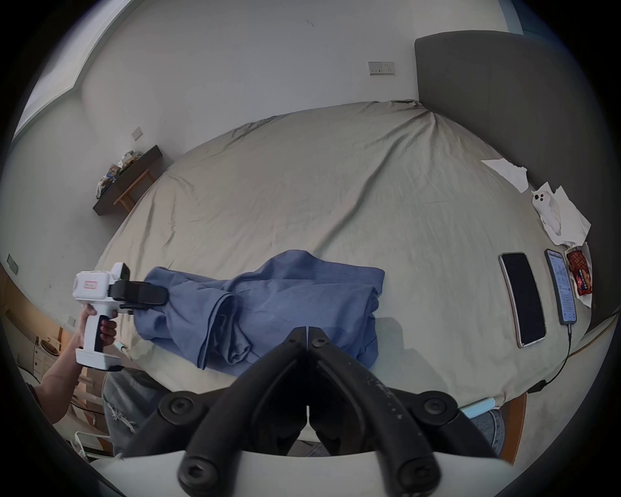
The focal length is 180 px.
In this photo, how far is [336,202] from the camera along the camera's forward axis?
35.1cm

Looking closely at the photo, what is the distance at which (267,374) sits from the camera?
59 mm

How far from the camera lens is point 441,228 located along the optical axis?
0.260 metres

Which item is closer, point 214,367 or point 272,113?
point 214,367

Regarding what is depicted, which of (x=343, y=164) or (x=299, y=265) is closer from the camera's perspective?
(x=299, y=265)

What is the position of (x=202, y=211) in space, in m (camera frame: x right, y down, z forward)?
(-0.308, -0.107, 0.458)

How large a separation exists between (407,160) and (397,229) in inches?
10.00

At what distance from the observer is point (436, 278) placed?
8.51 inches

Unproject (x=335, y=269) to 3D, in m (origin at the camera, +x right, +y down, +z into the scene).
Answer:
(0.034, 0.029, 0.254)

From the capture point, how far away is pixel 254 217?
37.9 cm

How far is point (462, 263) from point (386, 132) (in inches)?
21.12

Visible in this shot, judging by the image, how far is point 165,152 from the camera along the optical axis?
4.132 ft

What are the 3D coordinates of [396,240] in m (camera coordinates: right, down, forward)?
(0.135, -0.014, 0.269)

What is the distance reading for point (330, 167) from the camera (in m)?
0.442

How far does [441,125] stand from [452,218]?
647 millimetres

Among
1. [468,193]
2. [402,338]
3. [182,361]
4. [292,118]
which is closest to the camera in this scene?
[402,338]

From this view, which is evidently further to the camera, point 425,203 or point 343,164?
point 343,164

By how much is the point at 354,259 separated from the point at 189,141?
1766 mm

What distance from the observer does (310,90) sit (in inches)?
36.93

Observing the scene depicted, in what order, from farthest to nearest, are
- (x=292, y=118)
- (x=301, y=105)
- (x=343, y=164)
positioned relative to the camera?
(x=301, y=105), (x=292, y=118), (x=343, y=164)

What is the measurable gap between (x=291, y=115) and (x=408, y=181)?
1.061 meters

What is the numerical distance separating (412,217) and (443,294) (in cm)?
14.6

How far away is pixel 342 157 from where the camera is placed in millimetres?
464
